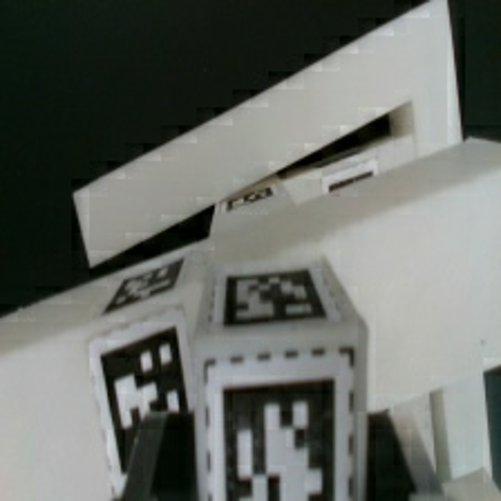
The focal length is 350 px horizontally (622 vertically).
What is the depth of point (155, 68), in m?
0.178
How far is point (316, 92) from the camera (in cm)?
15.6
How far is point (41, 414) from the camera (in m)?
0.094
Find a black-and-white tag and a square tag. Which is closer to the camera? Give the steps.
Black-and-white tag: pixel (162, 278), depth ≈ 10.4 cm
Square tag: pixel (280, 428), depth ≈ 6.6 cm
Depths: 6.6 < 10.4
Answer: square tag
